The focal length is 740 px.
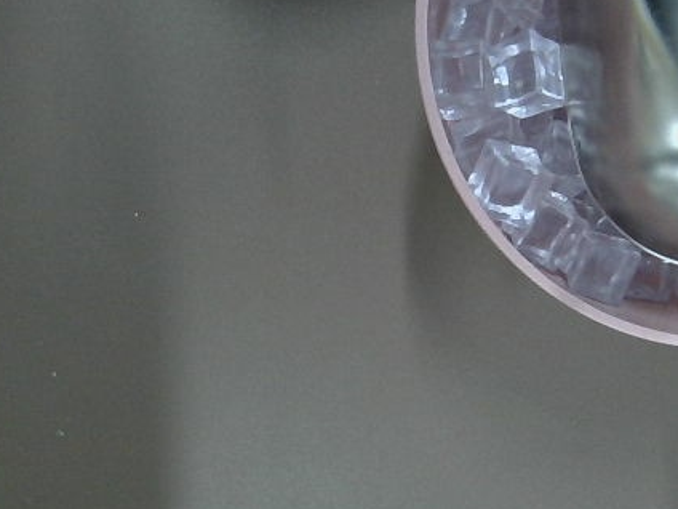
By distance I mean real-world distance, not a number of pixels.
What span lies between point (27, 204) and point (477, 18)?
7.80 inches

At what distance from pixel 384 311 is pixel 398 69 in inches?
4.16

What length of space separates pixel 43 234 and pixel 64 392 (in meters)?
0.067

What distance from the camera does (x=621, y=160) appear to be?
24.6cm

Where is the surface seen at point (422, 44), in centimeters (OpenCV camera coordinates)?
(2.6, -6.6, 23.2)

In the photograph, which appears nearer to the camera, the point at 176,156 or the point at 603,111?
the point at 603,111

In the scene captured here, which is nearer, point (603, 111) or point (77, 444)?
point (603, 111)

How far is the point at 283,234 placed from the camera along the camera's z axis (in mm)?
322

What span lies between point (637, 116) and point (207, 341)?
19.4cm

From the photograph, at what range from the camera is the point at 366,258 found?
32.3cm

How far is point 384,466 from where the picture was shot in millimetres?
324

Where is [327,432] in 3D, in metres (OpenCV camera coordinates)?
(-0.005, 0.078, 0.323)

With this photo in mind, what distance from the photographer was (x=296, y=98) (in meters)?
0.322

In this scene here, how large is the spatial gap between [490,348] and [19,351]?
0.659 feet

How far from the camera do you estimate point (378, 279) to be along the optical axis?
32.3cm

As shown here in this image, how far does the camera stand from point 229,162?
321 mm

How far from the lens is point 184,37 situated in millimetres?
321

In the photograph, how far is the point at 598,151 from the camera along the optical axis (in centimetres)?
25.3

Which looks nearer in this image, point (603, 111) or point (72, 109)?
point (603, 111)

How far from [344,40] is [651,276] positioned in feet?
0.529

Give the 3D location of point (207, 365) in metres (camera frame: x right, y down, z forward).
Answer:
(-0.056, 0.048, 0.322)
